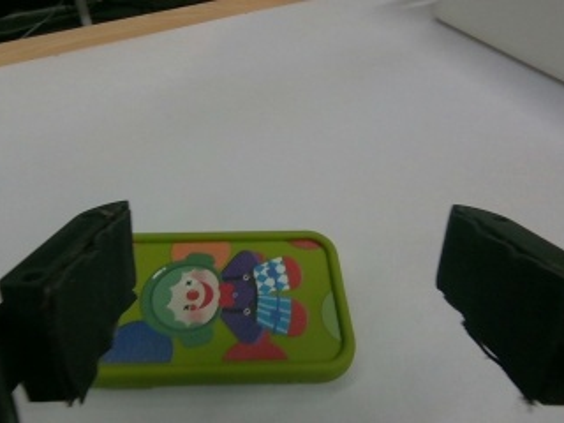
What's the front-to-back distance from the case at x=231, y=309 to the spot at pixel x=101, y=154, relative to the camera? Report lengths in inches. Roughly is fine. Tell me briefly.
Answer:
Approximately 3 inches.
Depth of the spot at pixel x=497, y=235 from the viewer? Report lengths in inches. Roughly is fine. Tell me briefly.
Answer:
Somewhere near 3 inches.
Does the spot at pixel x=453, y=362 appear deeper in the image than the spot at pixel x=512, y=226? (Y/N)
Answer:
Y
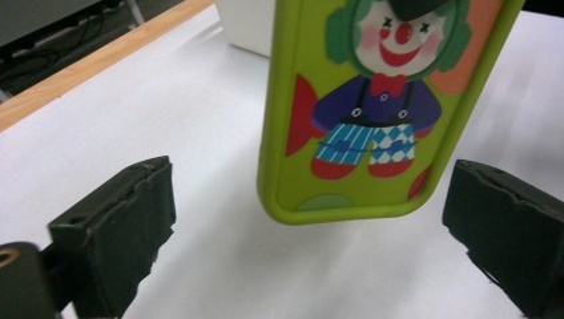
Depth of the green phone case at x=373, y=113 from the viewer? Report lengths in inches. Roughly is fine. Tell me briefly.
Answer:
Somewhere near 4 inches.
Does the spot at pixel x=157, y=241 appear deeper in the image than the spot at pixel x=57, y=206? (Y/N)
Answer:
N
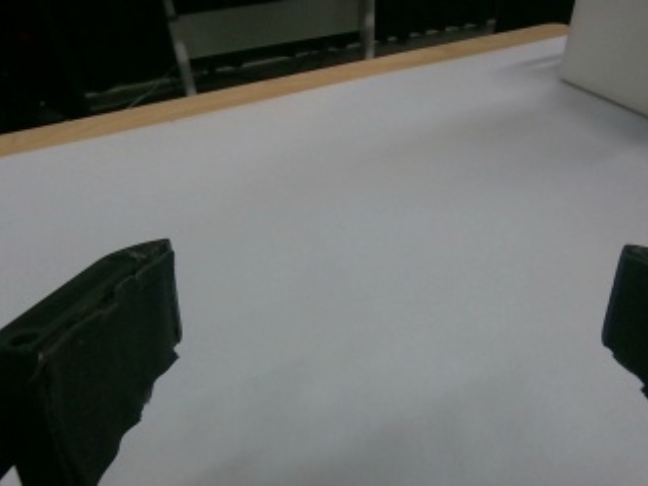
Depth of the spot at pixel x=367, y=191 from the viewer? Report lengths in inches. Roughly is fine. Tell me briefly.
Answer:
Somewhere near 12 inches.
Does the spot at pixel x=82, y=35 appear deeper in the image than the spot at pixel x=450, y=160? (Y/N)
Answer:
Y
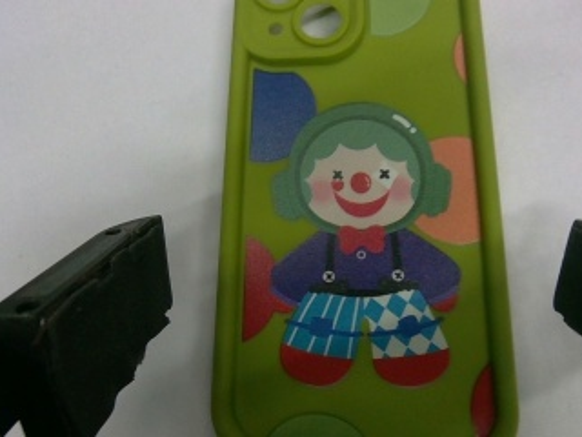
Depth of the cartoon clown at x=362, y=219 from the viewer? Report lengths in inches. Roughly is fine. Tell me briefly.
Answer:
Somewhere near 4 inches.
